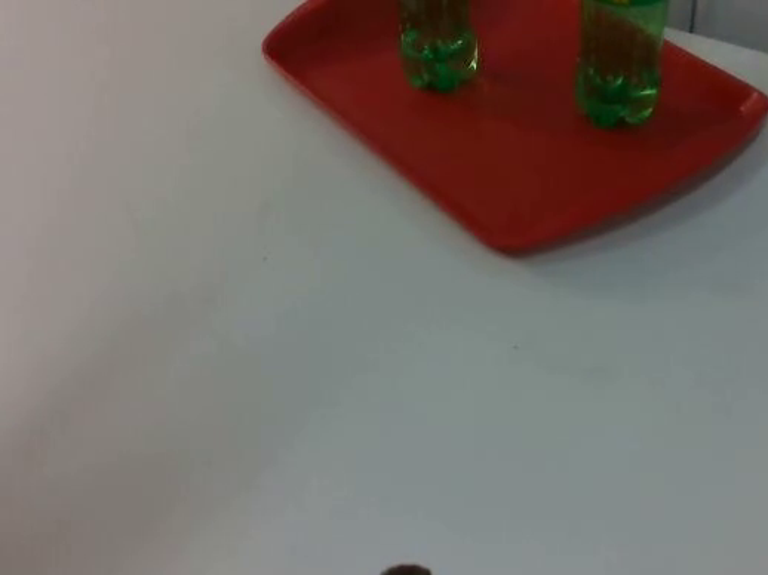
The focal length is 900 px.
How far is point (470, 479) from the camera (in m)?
0.47
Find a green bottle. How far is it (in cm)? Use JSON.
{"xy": [620, 28], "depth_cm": 61.8}
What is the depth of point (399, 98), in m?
0.72
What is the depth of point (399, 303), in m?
0.57
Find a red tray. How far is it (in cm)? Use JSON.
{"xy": [501, 150], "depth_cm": 66.2}
